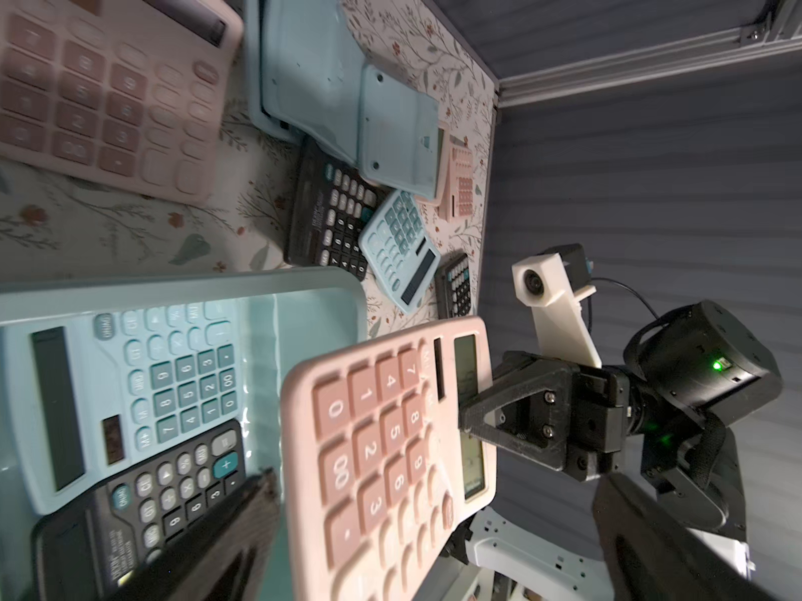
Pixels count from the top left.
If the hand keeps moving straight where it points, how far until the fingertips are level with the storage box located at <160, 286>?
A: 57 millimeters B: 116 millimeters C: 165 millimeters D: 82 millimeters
D
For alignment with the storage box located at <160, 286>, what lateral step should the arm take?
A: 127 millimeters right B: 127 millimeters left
B
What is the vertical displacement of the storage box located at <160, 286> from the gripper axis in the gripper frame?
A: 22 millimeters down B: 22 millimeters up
B
